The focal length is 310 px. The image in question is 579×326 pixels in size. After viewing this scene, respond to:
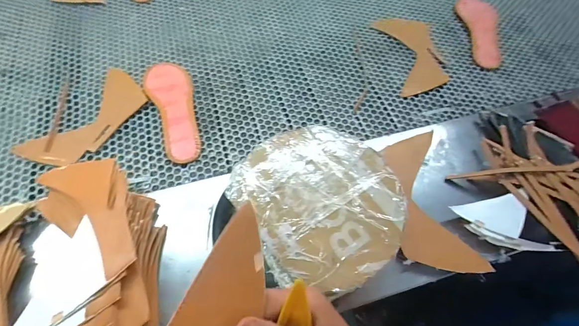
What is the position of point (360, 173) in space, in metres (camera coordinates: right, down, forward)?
(0.099, 0.014, 0.428)

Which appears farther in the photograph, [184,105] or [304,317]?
[184,105]

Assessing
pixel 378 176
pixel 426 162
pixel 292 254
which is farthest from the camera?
pixel 426 162

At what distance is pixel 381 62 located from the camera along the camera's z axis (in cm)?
68.1

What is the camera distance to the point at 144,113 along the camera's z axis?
59.2 centimetres

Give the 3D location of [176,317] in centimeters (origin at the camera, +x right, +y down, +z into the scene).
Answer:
(-7.0, 9.7, 19.3)

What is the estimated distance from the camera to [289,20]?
744 mm

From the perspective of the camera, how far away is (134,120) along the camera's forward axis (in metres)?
0.582

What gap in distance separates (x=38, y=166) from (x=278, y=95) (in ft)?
1.457

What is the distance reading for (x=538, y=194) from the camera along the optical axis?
0.458 meters

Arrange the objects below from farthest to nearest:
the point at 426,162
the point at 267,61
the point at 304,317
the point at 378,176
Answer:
the point at 267,61 → the point at 426,162 → the point at 378,176 → the point at 304,317

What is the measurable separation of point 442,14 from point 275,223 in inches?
27.60

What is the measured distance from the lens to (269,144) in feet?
1.472

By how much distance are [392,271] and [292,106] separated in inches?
13.71

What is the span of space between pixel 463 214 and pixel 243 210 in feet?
1.227

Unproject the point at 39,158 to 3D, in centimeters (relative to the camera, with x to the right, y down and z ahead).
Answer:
(-43.6, -0.7, 53.8)

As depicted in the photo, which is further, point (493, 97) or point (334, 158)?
point (493, 97)

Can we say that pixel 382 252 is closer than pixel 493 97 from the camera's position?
Yes

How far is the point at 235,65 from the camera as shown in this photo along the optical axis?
66.6 cm

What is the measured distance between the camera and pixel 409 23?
749 millimetres

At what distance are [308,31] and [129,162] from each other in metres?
0.482

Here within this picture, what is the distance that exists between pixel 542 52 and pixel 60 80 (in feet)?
3.442

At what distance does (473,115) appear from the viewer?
1.906ft
